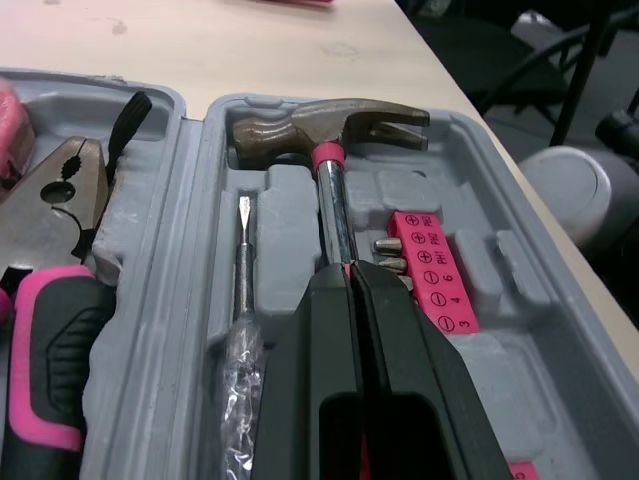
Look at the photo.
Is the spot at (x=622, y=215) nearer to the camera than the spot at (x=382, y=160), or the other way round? The closer one is the spot at (x=382, y=160).
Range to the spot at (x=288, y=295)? Roughly 10.5 centimeters from the viewpoint.
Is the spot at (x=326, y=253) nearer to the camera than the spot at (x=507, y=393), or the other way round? The spot at (x=507, y=393) is closest.
